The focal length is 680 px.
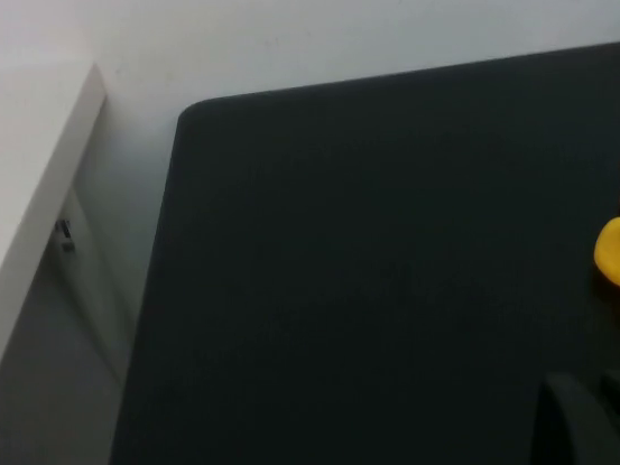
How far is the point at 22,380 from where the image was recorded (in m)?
0.779

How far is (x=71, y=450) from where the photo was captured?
85.6 centimetres

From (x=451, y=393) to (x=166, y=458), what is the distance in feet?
0.507

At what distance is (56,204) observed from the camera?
0.523 meters

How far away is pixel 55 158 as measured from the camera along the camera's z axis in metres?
0.537

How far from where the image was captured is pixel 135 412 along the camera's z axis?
383mm

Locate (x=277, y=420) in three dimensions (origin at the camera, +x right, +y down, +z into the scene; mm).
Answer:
(-17, 102, 367)

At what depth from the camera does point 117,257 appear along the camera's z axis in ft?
2.613

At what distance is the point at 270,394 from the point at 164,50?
0.391 meters

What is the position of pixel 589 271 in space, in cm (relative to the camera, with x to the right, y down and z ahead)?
(17.5, 2.5, 42.6)

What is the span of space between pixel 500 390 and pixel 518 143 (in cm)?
25.0

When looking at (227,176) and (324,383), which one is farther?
(227,176)

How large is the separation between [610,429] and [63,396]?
2.654 ft

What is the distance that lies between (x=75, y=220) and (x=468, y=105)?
40.8cm

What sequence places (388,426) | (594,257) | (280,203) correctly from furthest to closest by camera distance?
(280,203), (594,257), (388,426)

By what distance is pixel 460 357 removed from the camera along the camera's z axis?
386mm

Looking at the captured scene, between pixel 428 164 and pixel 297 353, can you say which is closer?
pixel 297 353

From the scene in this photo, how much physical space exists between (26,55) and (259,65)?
0.213m

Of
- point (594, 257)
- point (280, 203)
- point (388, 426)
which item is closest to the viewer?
point (388, 426)

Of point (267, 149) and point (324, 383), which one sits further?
point (267, 149)

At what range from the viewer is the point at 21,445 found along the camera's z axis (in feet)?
2.708

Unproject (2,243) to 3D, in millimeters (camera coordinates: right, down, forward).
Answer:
(-197, 7, 448)

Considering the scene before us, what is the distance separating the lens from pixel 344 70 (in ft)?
2.199
